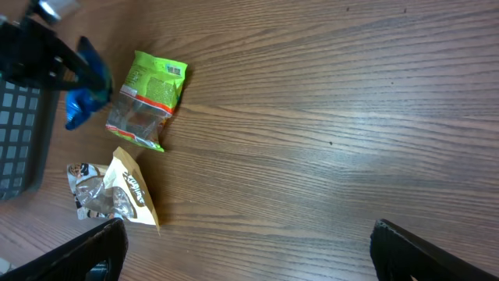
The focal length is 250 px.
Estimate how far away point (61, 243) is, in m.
0.564
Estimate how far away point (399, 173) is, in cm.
30.2
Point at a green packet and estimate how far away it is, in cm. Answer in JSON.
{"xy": [144, 104], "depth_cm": 44.0}
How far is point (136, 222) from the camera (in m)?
0.432
